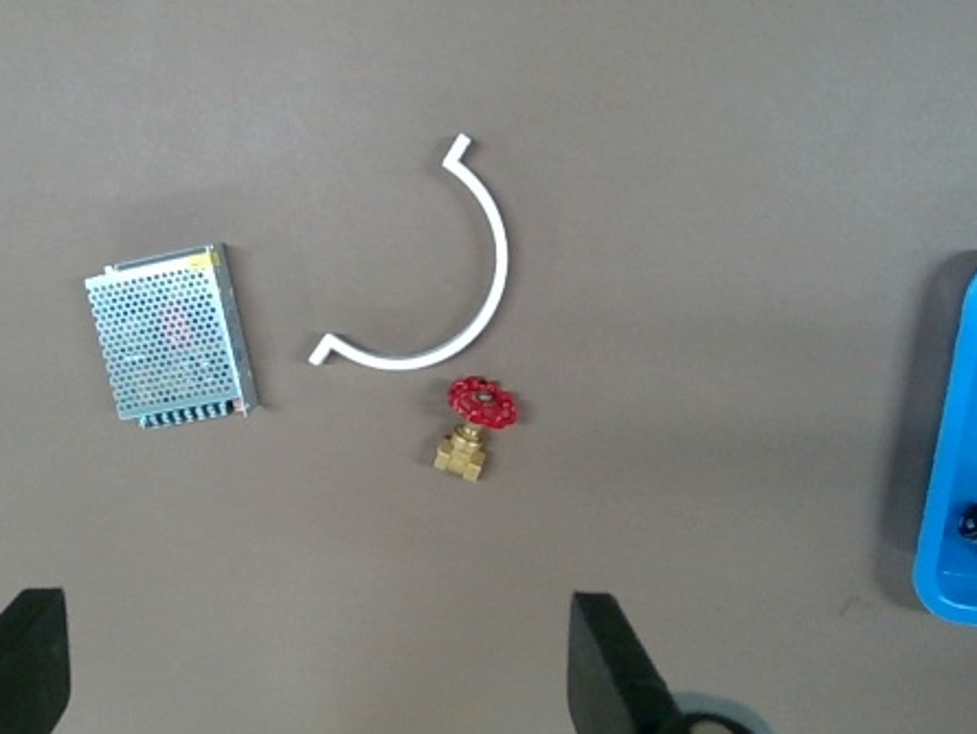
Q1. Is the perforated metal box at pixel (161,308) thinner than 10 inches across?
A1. Yes.

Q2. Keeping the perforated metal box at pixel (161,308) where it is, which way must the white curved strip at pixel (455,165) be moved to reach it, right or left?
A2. left

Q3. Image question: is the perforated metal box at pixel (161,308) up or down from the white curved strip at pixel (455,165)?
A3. down

